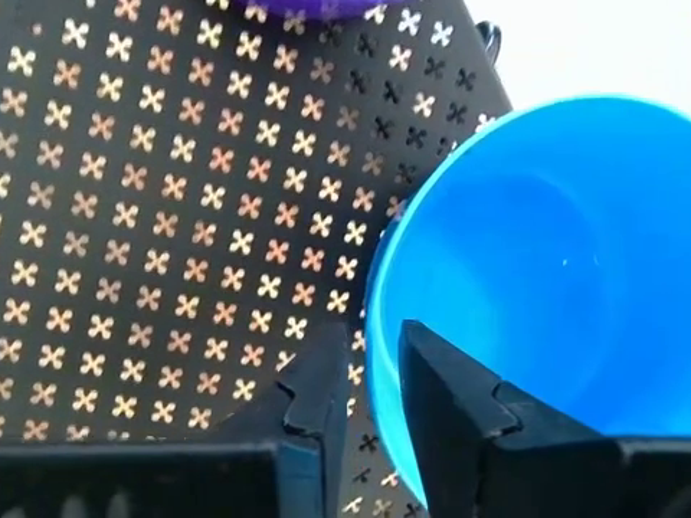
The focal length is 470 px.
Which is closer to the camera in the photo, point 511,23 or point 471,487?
point 471,487

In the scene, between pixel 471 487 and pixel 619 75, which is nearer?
pixel 471 487

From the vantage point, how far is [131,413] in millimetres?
170

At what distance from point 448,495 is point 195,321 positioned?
4.84 inches

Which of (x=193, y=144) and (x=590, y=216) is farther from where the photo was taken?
(x=590, y=216)

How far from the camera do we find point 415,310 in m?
0.203

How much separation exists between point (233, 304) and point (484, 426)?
12.9 centimetres

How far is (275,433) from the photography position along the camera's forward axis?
5.8 centimetres

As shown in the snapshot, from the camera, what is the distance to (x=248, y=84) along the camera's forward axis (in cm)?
16.9

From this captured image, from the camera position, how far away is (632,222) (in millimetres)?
203

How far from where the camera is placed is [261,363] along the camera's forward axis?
0.181m

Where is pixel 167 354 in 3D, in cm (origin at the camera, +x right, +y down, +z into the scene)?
(-6.6, 3.6, 17.1)

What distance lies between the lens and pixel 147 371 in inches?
6.68

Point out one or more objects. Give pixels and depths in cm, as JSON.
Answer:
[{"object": "blue mini bowl", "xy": [585, 274], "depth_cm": 21.9}]

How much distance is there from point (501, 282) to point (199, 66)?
15.6 cm

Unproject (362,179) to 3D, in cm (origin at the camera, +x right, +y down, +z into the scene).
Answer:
(0.6, -3.1, 18.1)

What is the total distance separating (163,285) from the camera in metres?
0.168

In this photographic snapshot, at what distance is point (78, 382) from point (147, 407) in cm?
2.6
